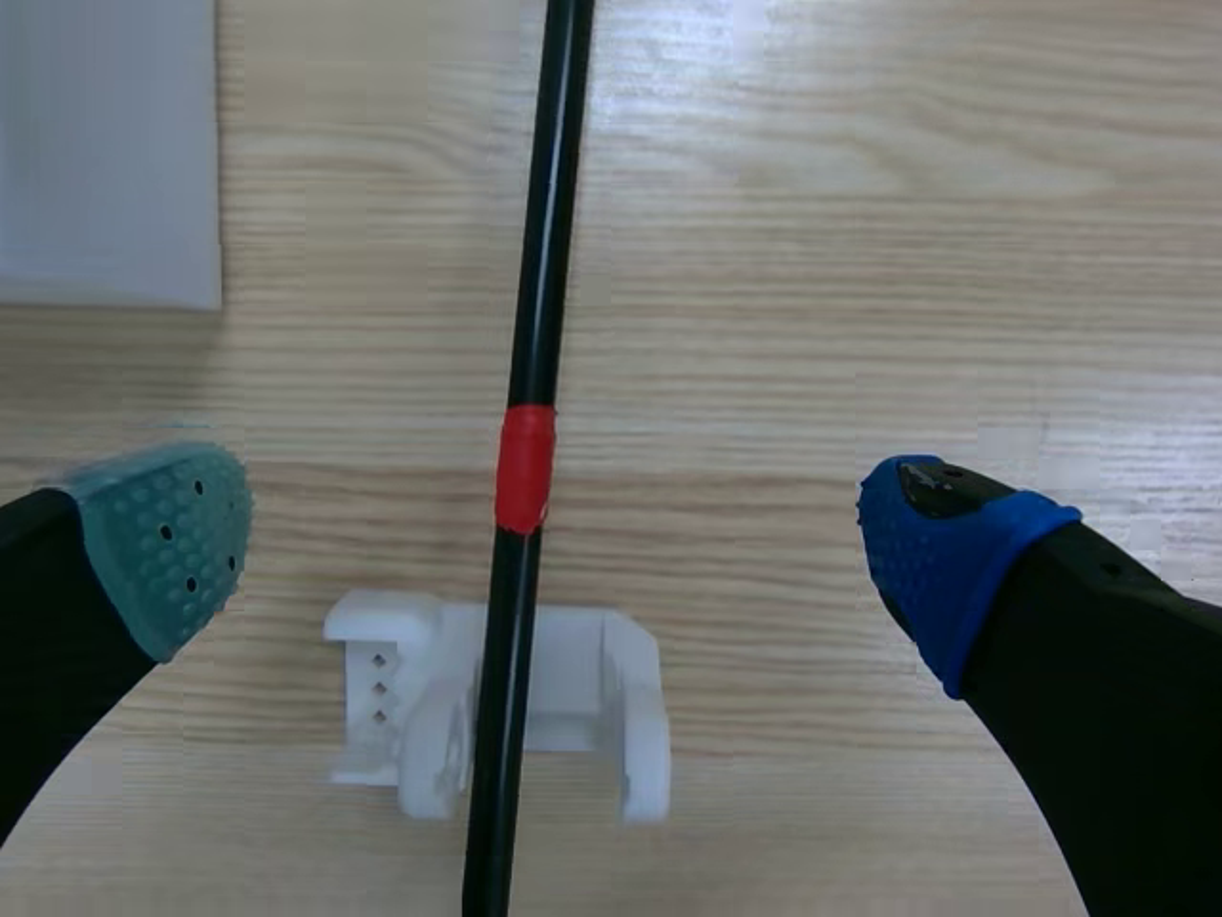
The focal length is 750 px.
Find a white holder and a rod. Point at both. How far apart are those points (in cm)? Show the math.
White holder: pixel (569, 684), depth ~ 20.3 cm
Rod: pixel (537, 287), depth ~ 18.2 cm
Offset in the image plane ~ 10.3 cm
Depth offset = 20.3 - 18.2 = 2.1 cm
Total distance = sqrt(offset in the image plane**2 + depth offset**2) = sqrt(10.3**2 + 2.1**2) = 10.5 cm
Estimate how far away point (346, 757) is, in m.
0.209
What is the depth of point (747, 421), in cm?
21.3
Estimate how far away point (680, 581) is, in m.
0.217
